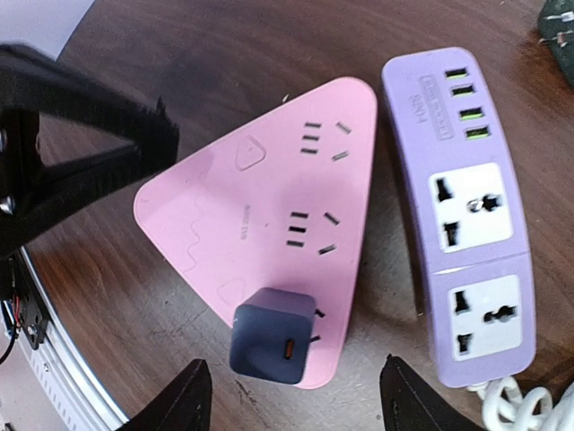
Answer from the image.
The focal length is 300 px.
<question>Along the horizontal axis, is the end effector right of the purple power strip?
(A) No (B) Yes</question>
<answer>A</answer>
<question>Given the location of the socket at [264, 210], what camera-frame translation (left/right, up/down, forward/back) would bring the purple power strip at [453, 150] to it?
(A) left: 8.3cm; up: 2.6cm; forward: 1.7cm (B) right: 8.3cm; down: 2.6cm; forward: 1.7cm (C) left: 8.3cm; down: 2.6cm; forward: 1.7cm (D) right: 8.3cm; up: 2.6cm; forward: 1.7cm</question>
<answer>C</answer>
